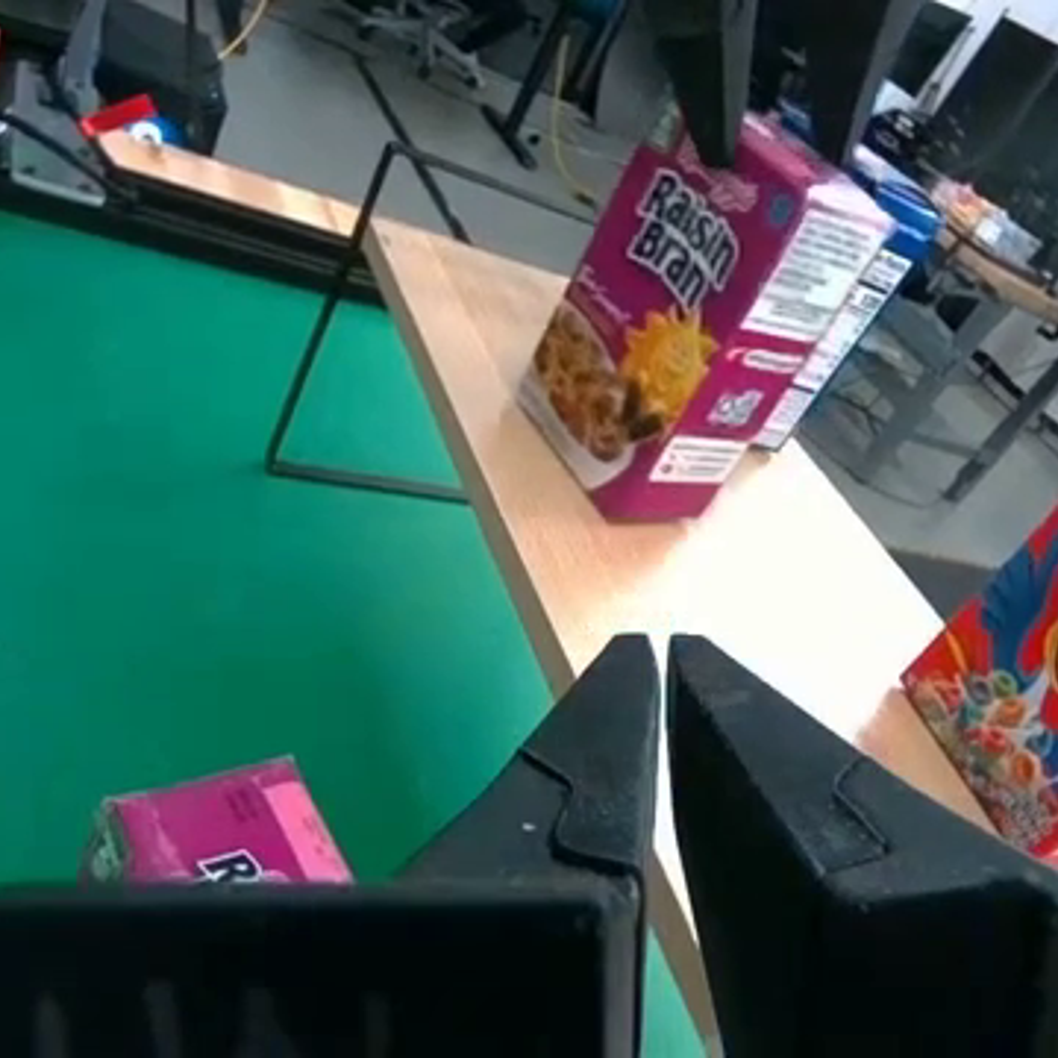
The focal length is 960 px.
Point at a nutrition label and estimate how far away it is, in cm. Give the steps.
Pixel: (833, 248)
Endpoints: (781, 336), (847, 222)
Apparent span = √((847 - 781)² + (336 - 222)²) = 132 px
True span ≈ 3.7 cm
Distance from the camera = focal length × true span / apparent span = 960 × 3.7 / 132 = 26.9 cm
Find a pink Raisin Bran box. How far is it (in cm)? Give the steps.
Pixel: (727, 254)
Endpoints: (576, 473), (795, 142)
Apparent span = √((795 - 576)² + (473 - 142)²) = 397 px
True span ≈ 12.4 cm
Distance from the camera = focal length × true span / apparent span = 960 × 12.4 / 397 = 30.0 cm
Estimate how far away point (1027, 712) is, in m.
0.283
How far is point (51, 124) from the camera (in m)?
0.598
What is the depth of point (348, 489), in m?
0.514
